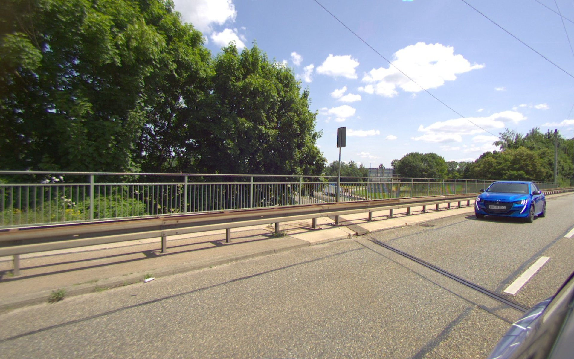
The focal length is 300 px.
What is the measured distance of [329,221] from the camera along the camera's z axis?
29.4 ft

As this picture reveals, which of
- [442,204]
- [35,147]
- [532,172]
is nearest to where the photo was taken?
[35,147]

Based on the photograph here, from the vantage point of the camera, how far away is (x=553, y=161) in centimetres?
6394

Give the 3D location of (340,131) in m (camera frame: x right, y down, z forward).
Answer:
(2.67, -1.99, 13.76)

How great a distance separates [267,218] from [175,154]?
44.4ft

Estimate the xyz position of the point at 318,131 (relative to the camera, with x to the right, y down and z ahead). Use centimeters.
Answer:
(195, -239, 1641)

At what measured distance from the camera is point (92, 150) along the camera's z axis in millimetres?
9625

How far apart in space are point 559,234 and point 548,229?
0.89 meters

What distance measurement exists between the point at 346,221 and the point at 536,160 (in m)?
69.0

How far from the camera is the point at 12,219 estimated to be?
671 centimetres

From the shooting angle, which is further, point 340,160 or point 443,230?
point 340,160

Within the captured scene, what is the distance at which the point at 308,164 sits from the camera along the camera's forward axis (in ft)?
58.2

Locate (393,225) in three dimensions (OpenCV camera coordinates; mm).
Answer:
(3300, 1410, 8876)

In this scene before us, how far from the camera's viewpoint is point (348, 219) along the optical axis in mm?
9304

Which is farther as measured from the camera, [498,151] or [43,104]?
[498,151]

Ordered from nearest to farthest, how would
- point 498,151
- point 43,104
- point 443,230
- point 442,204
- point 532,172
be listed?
1. point 443,230
2. point 43,104
3. point 442,204
4. point 532,172
5. point 498,151

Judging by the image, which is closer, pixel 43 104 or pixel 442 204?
pixel 43 104

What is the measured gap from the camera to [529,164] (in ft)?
192

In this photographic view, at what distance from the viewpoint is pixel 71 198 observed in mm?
7933

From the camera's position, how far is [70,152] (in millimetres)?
8979

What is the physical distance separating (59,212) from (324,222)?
7.55m

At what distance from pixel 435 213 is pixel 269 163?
7.19 meters

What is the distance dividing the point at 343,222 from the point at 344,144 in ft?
18.6
